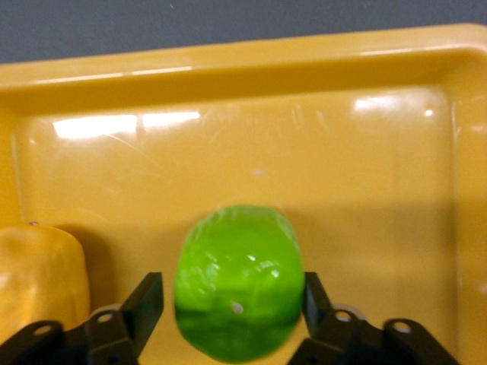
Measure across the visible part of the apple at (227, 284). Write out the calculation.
Real span ≈ 5.8 cm
Edge pixels: (175, 284), (303, 284)
Span in pixels = 303 - 175 = 128 px
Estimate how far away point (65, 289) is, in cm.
15.7
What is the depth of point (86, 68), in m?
0.165
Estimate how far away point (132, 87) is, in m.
0.171
